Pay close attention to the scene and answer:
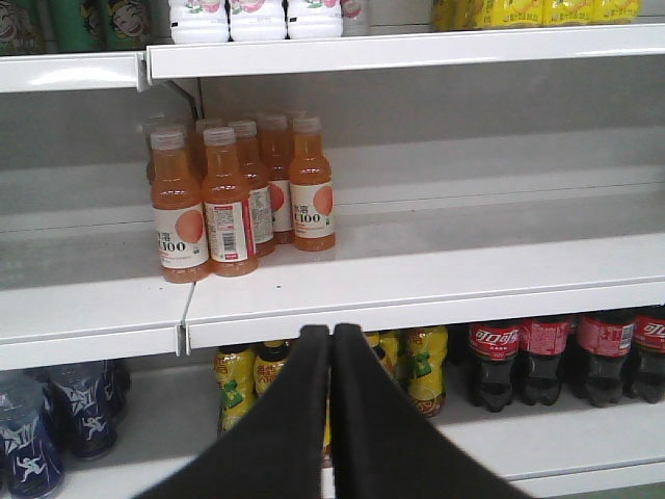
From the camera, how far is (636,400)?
88.3 centimetres

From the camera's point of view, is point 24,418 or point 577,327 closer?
point 24,418

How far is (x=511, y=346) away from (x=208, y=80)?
651 mm

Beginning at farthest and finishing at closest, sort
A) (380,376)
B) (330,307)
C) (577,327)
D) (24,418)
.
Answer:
(577,327)
(24,418)
(330,307)
(380,376)

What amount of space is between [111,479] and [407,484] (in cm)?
85.5

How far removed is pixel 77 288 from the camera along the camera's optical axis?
0.697m

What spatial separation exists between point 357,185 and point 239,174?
11.94 inches

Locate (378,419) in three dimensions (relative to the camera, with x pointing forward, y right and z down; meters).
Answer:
(0.077, 0.007, 0.028)

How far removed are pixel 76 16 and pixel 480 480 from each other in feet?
2.738

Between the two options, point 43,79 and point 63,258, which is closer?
point 43,79

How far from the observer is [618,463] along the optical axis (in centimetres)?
76.2

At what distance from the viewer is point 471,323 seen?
0.839 metres

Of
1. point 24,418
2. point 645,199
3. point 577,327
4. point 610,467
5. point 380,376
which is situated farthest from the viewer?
point 645,199

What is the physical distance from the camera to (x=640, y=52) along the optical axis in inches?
21.41

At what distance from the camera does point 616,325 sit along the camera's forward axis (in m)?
0.814

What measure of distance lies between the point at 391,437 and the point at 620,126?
1.041m

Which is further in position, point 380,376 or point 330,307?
point 330,307

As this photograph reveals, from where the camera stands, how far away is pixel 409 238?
0.815 meters

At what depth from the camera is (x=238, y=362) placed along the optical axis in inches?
30.04

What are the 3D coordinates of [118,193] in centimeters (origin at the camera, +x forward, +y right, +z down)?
(88.4, -36.0, -7.0)

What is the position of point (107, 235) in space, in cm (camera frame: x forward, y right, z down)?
(88.2, -37.8, 0.1)

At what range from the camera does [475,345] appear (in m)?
0.837

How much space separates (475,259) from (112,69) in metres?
0.516
